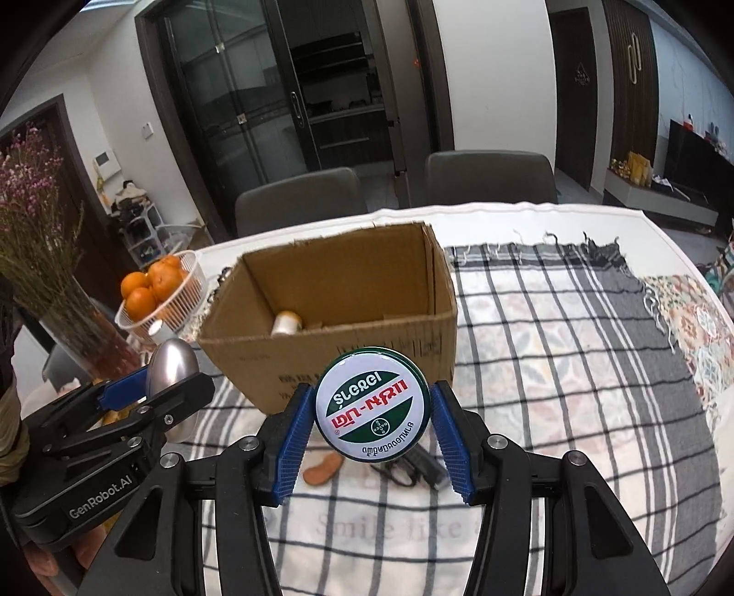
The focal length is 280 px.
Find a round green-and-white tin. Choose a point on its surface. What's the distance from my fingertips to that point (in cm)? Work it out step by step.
Where the fingertips would meet: pixel (373, 393), depth ≈ 12.9 cm
Round green-and-white tin: pixel (373, 398), depth ≈ 10.7 cm
Forward = object depth − fingertip depth = 10.7 − 12.9 = -2.2 cm
Right of the fingertips ≈ 0.0 cm
Down from the fingertips ≈ -0.4 cm
Straight-line distance = √(forward² + right² + down²) = √((-2.2)² + 0.0² + (-0.4)²) = 2.2 cm
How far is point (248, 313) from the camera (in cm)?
32.9
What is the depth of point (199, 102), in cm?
105.8
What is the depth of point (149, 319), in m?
0.42
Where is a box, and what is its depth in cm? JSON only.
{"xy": [375, 286], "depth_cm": 35.9}
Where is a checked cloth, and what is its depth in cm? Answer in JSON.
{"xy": [564, 363], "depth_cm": 30.1}
